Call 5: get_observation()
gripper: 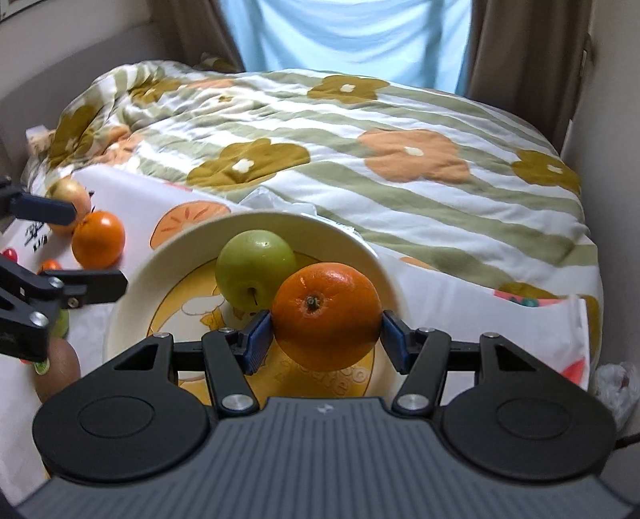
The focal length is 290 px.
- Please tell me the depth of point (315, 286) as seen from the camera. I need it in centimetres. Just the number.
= 12.6
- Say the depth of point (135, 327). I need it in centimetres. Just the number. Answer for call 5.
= 17.8
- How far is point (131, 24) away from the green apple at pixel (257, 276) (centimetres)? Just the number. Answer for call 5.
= 185.0
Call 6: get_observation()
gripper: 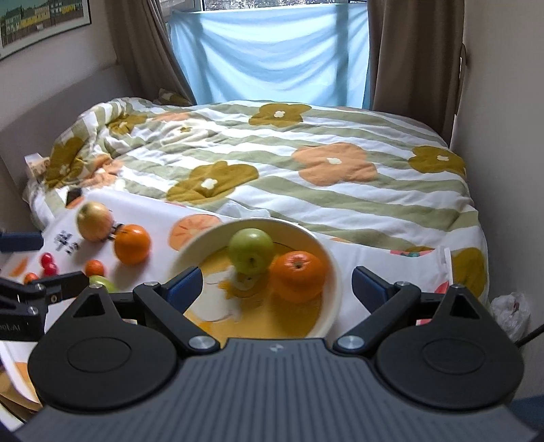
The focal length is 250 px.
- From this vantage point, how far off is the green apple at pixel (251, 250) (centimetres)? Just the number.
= 27.5
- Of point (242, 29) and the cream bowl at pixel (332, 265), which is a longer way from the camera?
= point (242, 29)
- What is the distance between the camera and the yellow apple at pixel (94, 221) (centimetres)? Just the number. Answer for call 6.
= 34.0
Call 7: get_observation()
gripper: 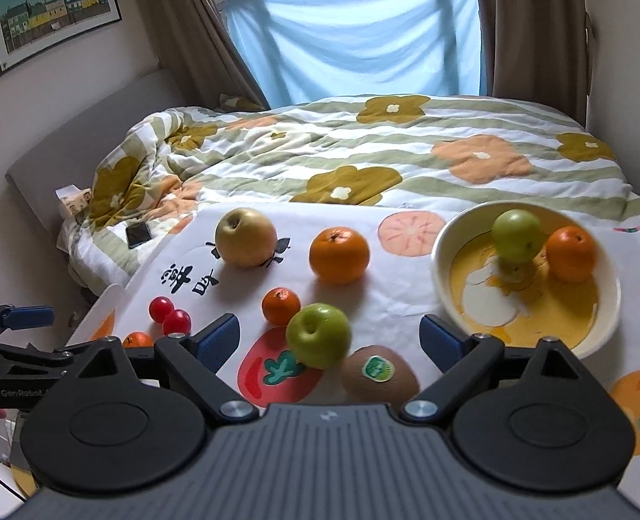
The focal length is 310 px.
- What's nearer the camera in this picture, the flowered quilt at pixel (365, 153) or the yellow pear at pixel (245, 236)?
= yellow pear
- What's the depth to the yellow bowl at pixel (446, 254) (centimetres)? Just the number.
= 28.6
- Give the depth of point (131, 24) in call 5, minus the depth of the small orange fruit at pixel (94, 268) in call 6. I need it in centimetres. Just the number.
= 75.9
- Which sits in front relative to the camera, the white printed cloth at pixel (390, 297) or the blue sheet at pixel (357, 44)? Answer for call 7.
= white printed cloth
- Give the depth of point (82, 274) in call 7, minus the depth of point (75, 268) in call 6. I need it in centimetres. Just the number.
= 54.6
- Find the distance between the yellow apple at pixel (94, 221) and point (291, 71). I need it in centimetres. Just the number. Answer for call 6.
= 140.1
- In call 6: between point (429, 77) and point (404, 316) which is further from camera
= point (429, 77)
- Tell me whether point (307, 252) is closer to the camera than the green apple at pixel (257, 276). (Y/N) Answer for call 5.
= N.
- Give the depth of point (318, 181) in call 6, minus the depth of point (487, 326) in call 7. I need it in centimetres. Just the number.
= 50.4
